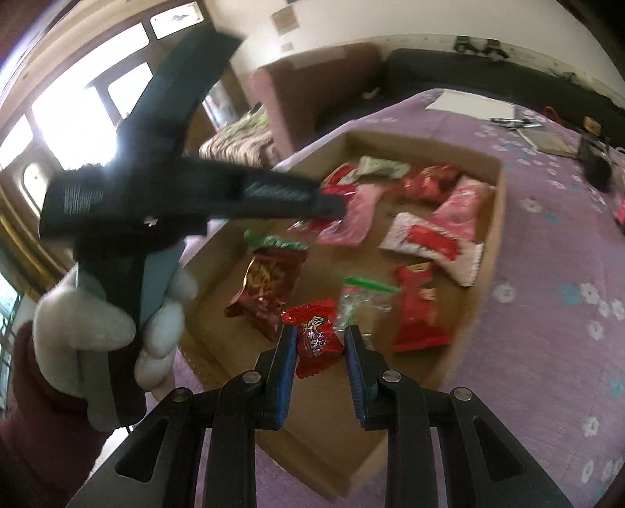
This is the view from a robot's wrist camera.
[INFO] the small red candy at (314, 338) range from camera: 0.12 m
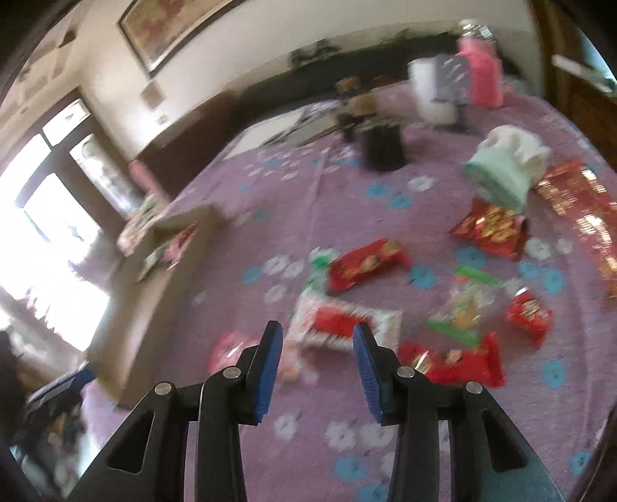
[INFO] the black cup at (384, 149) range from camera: 0.24 m
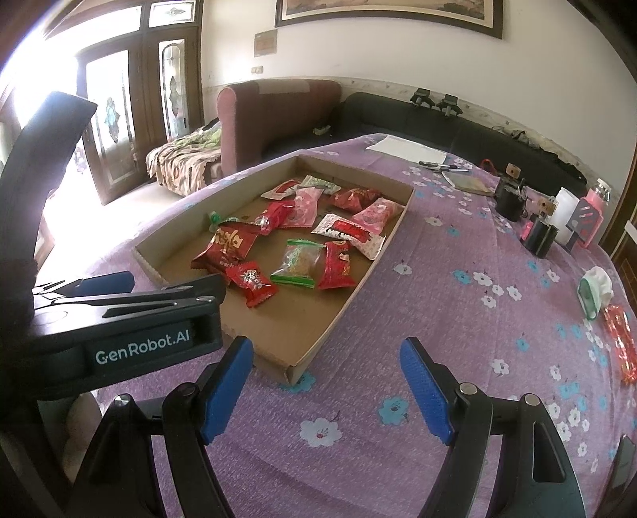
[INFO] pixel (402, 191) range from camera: 0.33 m
